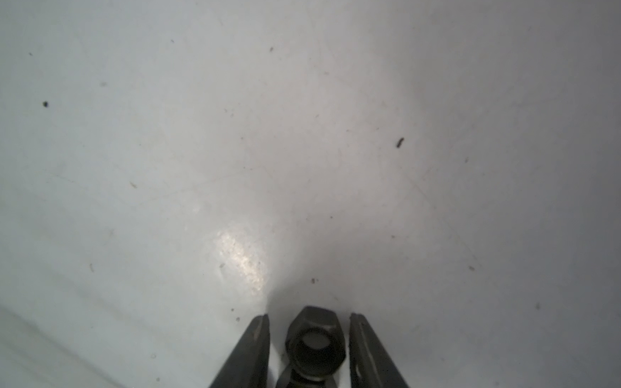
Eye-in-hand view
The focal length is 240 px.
How far away from the viewer does the spot at pixel (477, 326) sit in cm? Answer in a sentence.
Answer: The spot at pixel (477, 326) is at a depth of 9.2 centimeters.
What's the depth to the spot at pixel (517, 144) in cm? Answer in a sentence.
Answer: From the viewpoint of this photo, the spot at pixel (517, 144) is 8.5 centimeters away.
How far does the spot at pixel (324, 31) lie from the point of view of this shot in cm? Answer in a sentence.
Answer: The distance from the camera to the spot at pixel (324, 31) is 8.6 centimeters.
Depth estimate for the spot at pixel (232, 356), please. Answer in cm. Answer in a sentence.
Answer: The picture puts the spot at pixel (232, 356) at a depth of 7.1 centimeters.
If I'm looking through this camera, how far away is the spot at pixel (426, 230) in cm? Answer in a sentence.
Answer: As far as I can tell, the spot at pixel (426, 230) is 9.1 centimeters from the camera.
What's the distance to the spot at pixel (395, 180) from the camera position in cm? Answer in a sentence.
Answer: Looking through the camera, the spot at pixel (395, 180) is about 9.0 centimeters away.
Depth estimate for the spot at pixel (36, 35), please. Answer in cm. Answer in a sentence.
Answer: The spot at pixel (36, 35) lies at roughly 9.4 centimeters from the camera.
